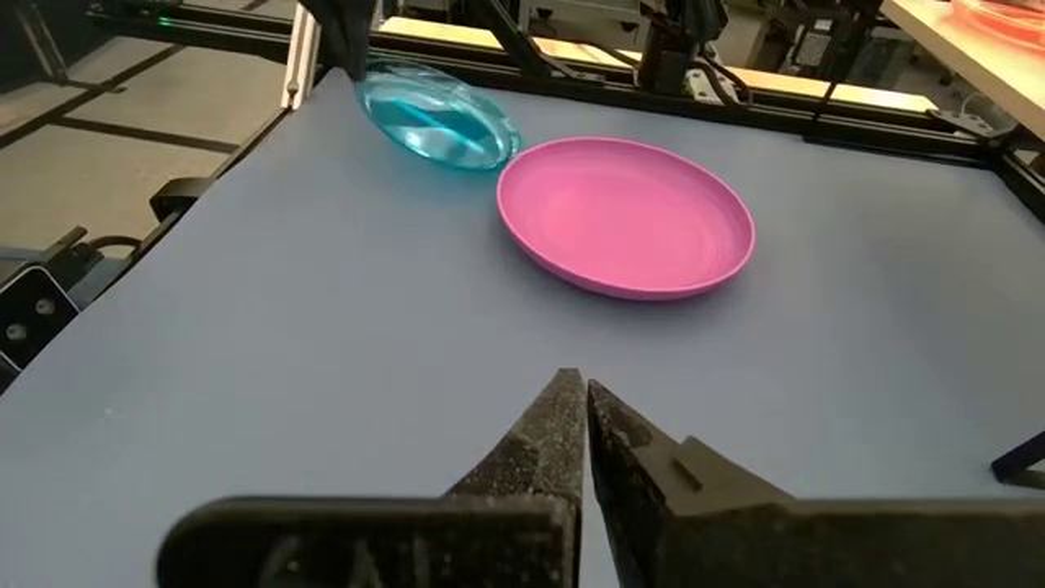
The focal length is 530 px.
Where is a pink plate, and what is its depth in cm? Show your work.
Location: (618, 213)
Edges: (498, 183), (749, 255)
Apparent size = sqrt((749 - 498)^2 + (255 - 183)^2) = 261 px
Physical size: about 19.3 cm
Depth = focal length * physical size / apparent size = 530 * 19.3 / 261 = 39.2 cm
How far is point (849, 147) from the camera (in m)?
0.565
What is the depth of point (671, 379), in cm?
31.1
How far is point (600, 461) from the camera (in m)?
0.088
